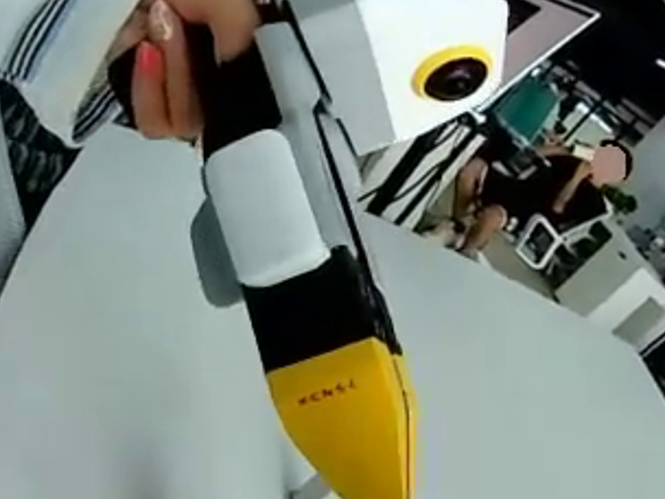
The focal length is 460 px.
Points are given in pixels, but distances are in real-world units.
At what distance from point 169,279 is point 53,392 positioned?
0.13m

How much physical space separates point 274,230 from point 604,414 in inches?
25.72

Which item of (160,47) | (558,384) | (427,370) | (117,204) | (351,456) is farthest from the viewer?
(558,384)

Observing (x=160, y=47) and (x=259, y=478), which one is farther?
(x=259, y=478)

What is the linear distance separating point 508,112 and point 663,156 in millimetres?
4686

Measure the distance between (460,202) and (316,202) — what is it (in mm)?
2320

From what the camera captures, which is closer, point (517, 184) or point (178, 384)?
point (178, 384)

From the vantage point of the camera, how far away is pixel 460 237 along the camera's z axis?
2.30m

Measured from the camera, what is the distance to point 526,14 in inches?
24.47

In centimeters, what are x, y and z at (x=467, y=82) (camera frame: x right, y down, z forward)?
(4.3, -5.8, 14.5)

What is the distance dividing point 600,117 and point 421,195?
4.56 m

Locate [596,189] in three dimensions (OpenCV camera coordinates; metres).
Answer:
(1.424, -0.403, 2.255)

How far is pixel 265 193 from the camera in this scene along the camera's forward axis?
9.8 cm

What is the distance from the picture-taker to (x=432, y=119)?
163 mm

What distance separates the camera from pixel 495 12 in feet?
0.41

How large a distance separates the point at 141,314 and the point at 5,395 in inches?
4.37

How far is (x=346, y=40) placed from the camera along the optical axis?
4.72 inches

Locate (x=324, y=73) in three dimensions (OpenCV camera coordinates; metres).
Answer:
(-0.003, -0.053, 0.131)

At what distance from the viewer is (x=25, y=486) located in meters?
0.17

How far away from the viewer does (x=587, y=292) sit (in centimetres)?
310.1

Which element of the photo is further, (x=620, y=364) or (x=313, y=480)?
(x=620, y=364)

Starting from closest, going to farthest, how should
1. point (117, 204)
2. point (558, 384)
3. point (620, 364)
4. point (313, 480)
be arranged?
point (313, 480)
point (117, 204)
point (558, 384)
point (620, 364)

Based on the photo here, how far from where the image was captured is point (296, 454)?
265 mm
